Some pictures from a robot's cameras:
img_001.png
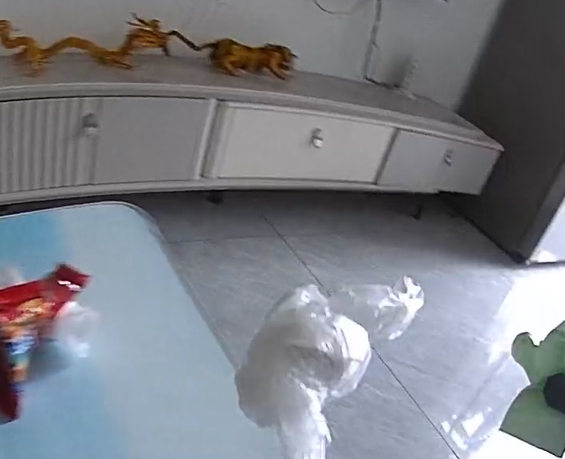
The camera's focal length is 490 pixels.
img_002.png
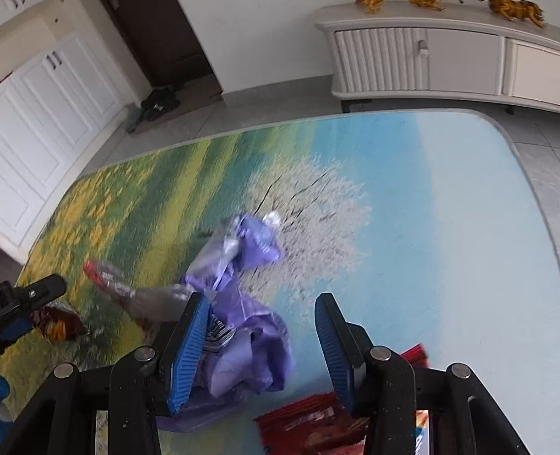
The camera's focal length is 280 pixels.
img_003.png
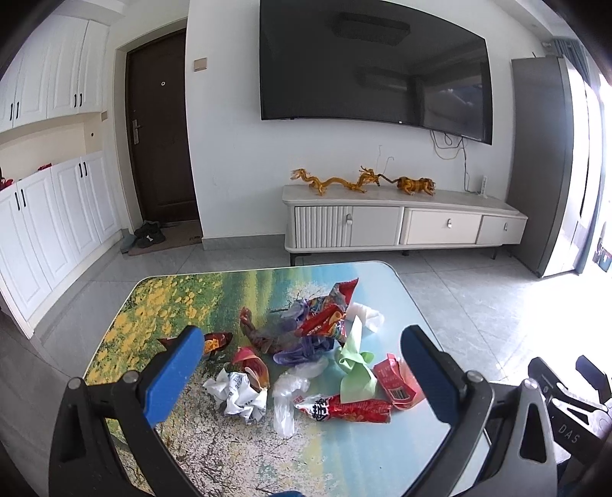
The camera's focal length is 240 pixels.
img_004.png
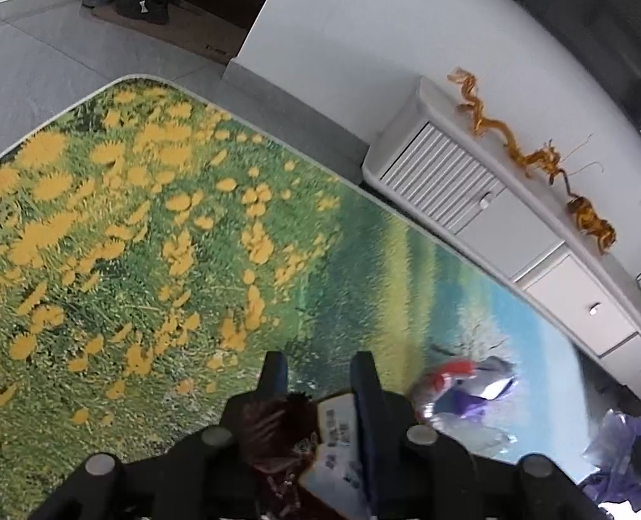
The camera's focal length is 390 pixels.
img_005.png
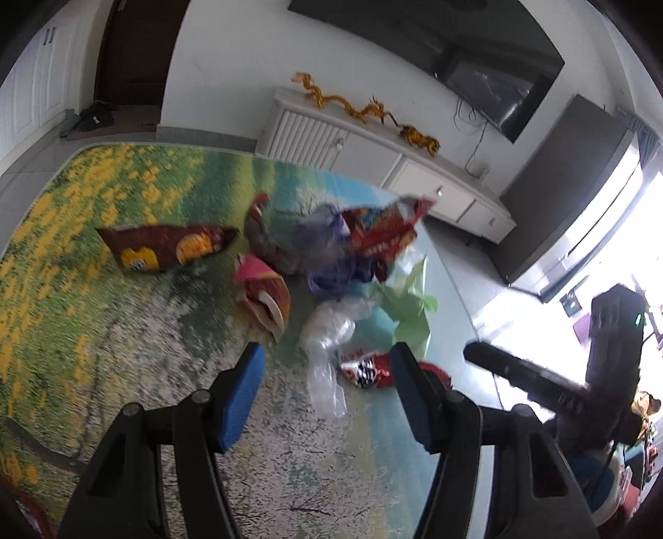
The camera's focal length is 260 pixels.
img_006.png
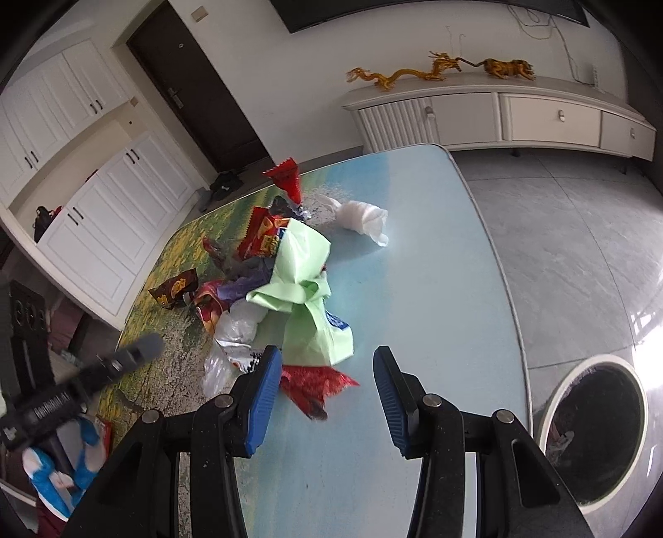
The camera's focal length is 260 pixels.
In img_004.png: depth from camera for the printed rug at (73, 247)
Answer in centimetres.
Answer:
Roughly 18.0 cm.
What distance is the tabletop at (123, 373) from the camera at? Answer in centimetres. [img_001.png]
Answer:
Estimated at 29.5 cm.
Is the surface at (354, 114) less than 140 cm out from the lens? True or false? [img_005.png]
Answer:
True
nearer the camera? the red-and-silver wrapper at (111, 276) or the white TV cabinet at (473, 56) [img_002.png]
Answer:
The red-and-silver wrapper is closest.
